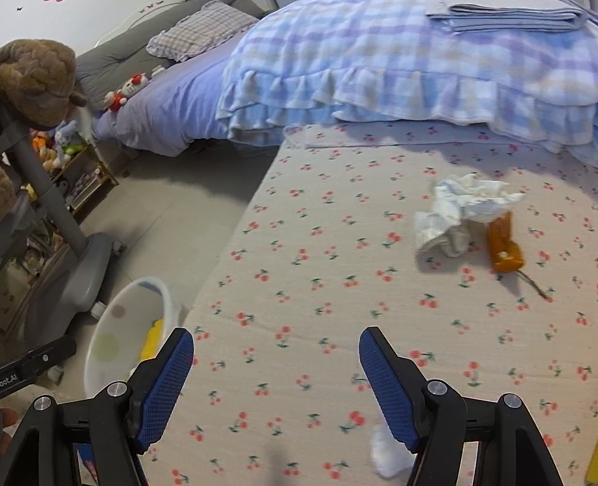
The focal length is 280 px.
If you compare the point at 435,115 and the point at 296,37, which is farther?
the point at 296,37

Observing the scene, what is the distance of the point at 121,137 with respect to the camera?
110.7 cm

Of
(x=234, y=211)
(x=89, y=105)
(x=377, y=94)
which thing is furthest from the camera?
(x=89, y=105)

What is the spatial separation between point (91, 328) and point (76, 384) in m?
0.210

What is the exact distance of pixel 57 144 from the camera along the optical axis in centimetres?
105.6

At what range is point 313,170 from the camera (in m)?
0.345

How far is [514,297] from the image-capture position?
0.588ft

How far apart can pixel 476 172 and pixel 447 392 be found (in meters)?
0.282

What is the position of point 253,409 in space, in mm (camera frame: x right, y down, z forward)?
(-33, 128, 188)

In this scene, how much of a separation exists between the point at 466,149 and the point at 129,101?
1295 mm

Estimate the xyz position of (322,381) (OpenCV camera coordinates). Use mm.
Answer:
(19, 101, 190)

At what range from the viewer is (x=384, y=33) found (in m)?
0.277

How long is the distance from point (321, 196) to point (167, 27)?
1.845 metres

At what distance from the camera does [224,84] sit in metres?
0.490

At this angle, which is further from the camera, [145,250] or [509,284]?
[145,250]

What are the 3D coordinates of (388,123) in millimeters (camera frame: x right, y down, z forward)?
(121, -160, 343)

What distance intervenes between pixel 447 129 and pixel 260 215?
25.9 cm

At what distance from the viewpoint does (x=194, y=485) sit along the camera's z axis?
0.500 ft

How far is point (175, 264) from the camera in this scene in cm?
80.0

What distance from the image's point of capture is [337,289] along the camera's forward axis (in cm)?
23.6

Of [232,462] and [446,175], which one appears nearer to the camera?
[232,462]

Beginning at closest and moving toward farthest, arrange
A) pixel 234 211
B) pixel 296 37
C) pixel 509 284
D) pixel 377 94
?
1. pixel 509 284
2. pixel 377 94
3. pixel 296 37
4. pixel 234 211

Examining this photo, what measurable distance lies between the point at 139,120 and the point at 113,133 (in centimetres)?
31.3
